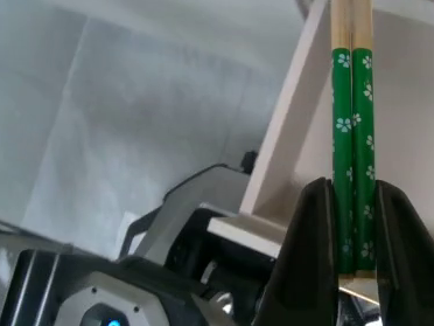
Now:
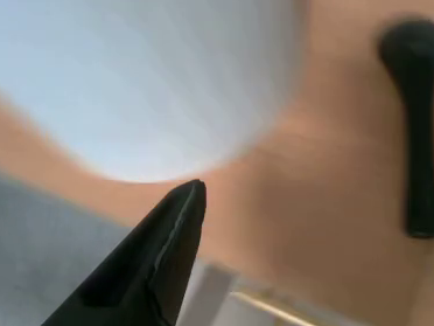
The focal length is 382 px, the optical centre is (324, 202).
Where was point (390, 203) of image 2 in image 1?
out of view
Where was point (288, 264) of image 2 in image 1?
out of view
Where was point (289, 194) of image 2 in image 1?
out of view
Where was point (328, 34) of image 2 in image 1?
out of view
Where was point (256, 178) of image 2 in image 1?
out of view
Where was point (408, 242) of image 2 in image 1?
out of view
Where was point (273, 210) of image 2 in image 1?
out of view
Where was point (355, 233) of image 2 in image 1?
out of view
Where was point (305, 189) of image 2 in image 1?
out of view
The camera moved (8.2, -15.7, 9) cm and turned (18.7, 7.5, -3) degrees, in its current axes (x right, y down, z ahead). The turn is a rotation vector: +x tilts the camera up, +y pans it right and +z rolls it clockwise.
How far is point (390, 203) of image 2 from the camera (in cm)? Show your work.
In image 1: out of view, so can't triangulate
Depth by eye ≈ 22.1 cm
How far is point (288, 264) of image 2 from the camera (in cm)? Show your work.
In image 1: out of view, so can't triangulate
Depth by eye ≈ 21.0 cm
